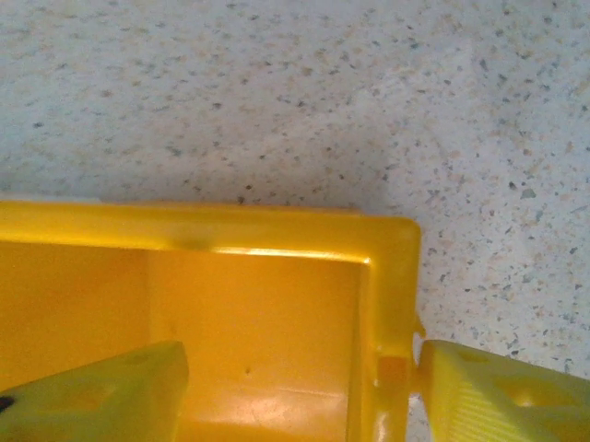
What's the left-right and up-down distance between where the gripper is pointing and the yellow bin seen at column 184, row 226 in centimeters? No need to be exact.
left 3 cm / up 4 cm
